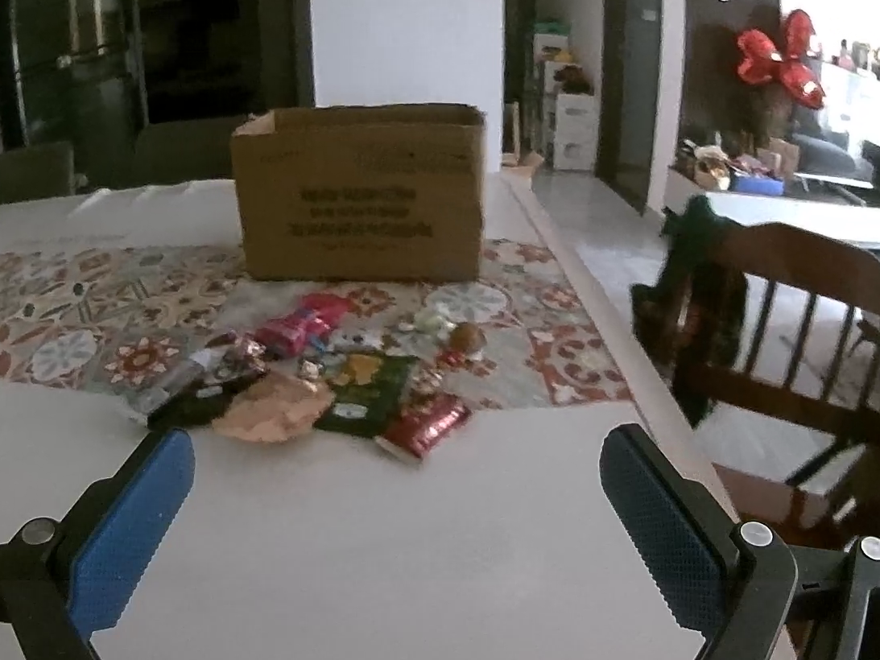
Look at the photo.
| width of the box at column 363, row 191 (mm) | 227 |
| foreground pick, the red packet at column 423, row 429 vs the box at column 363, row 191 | red packet |
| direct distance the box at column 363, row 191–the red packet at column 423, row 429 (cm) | 23.1 |
